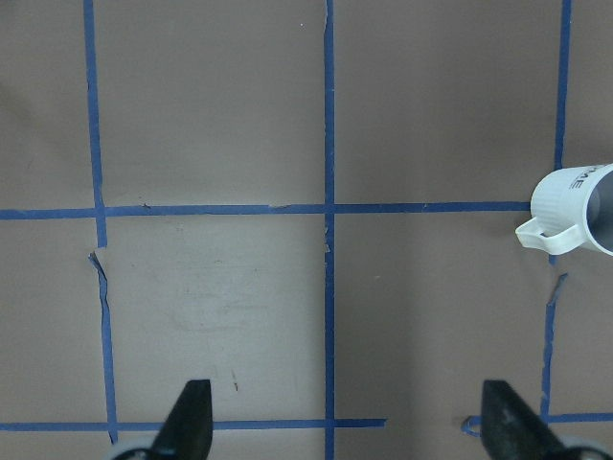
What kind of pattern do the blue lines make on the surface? They cross each other to form a rough grid of large rectangles, with a few gaps in the lines.
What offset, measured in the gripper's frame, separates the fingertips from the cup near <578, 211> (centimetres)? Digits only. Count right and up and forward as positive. [21.9, 4.9, 23.2]
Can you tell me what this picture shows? A white mug lies on its side on a grey-brown surface marked with blue lines, with two dark gripper fingers at the bottom edge.
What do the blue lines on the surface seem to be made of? They look like strips of blue adhesive tape.
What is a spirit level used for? It is used to check whether a surface is perfectly horizontal or vertical.
